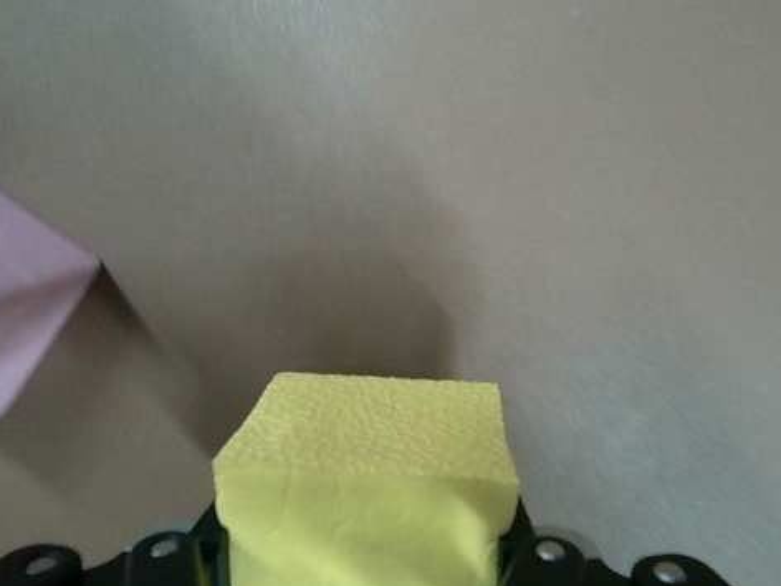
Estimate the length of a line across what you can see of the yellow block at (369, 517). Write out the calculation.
True span ≈ 5.4 cm
Edges: (220, 517), (512, 517)
Span in the image = 512 - 220 = 292 px
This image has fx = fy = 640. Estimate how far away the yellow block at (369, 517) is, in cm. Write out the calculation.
Depth = focal length · true span / span in the image = 640 · 5.4 / 292 = 11.8 cm
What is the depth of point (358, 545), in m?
0.12
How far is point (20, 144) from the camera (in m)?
0.19
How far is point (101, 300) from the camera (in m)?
0.20
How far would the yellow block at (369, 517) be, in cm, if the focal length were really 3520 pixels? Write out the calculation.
Depth = focal length · true span / span in the image = 3520 · 5.4 / 292 = 65.1 cm
